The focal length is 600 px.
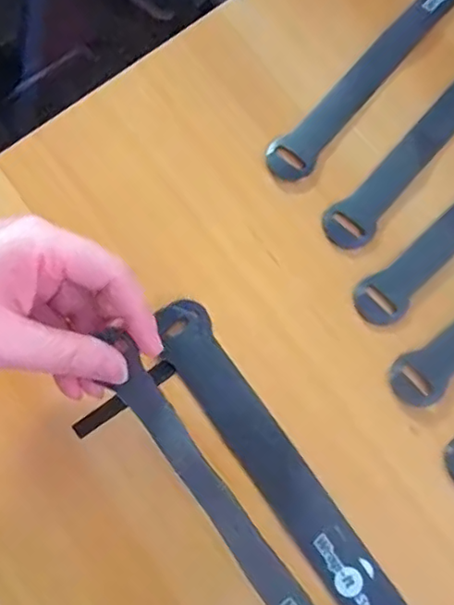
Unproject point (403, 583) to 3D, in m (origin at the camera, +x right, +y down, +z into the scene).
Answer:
(0.083, 0.133, 0.288)

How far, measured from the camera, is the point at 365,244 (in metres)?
0.328

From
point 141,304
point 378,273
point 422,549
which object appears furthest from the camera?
point 378,273

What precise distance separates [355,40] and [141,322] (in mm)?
230

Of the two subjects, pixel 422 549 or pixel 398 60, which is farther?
pixel 398 60

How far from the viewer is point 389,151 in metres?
0.346

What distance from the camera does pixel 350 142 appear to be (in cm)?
34.5

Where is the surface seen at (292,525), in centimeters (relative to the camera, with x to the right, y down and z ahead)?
(3.2, 10.9, 29.4)

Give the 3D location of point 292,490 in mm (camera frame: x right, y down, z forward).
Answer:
(32, 92, 296)

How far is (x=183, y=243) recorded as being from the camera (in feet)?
1.082

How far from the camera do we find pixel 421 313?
1.049ft

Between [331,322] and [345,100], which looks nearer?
[331,322]

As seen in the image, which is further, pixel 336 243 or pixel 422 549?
pixel 336 243

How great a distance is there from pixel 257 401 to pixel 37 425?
114 millimetres

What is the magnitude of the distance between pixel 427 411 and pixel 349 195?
0.122m

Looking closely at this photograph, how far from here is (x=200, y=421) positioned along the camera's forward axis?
0.308 meters

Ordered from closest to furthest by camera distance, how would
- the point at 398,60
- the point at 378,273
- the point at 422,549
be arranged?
1. the point at 422,549
2. the point at 378,273
3. the point at 398,60

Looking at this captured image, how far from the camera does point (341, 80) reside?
359 millimetres

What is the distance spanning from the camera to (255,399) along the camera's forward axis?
0.305m

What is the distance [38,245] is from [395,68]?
246 millimetres

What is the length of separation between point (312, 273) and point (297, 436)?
8.6 centimetres

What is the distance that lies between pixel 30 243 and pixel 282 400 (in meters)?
0.146

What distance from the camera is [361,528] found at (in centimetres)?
28.9
